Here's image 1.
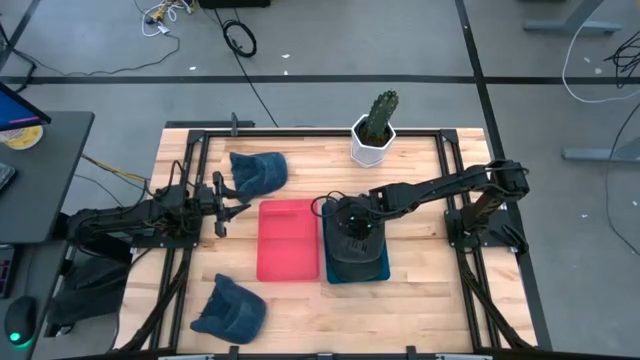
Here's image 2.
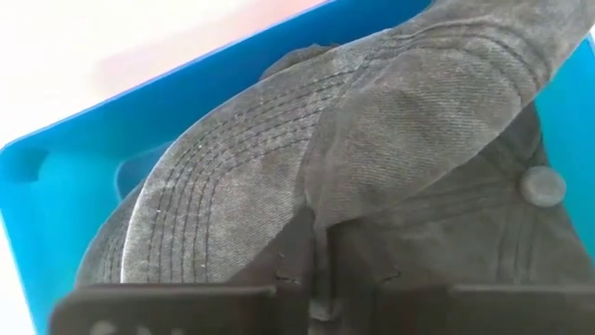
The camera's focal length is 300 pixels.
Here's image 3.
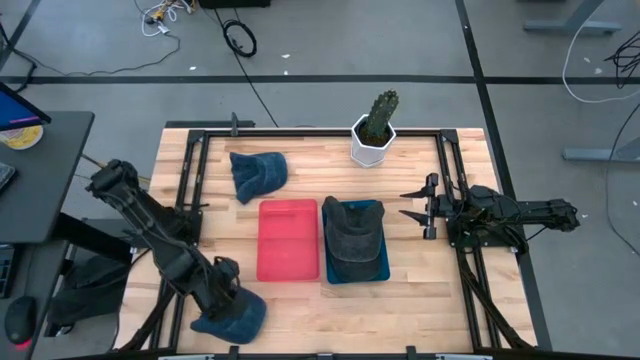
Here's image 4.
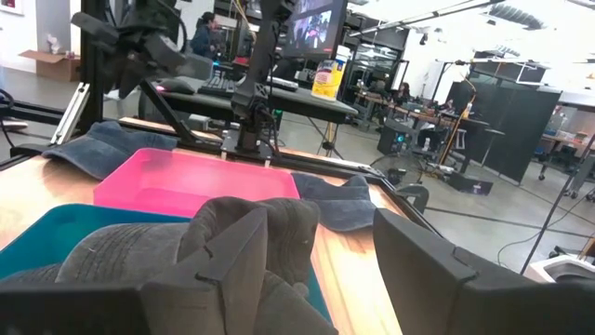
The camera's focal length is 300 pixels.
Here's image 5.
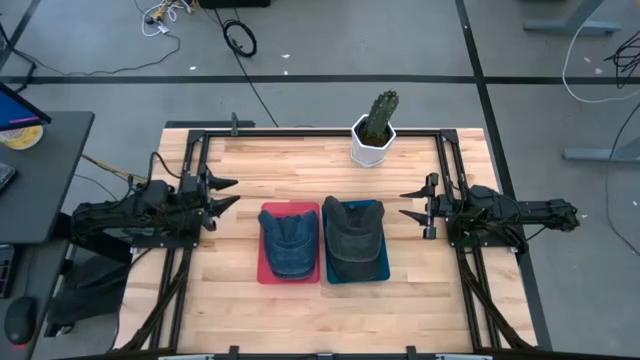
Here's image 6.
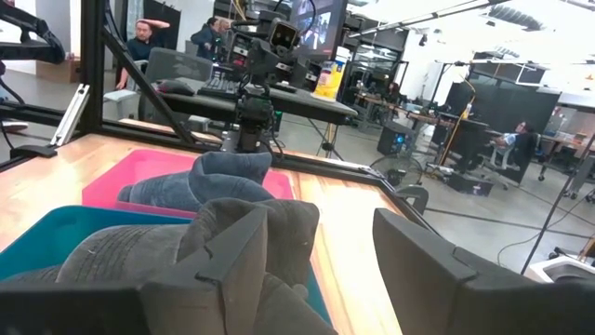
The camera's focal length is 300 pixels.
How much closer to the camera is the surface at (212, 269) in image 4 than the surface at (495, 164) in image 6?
399.3 centimetres
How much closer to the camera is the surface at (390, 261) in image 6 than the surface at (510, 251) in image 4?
245.6 centimetres
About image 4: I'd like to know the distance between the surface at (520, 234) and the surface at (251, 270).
367.1 centimetres
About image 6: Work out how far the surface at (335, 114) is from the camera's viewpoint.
111.4 centimetres
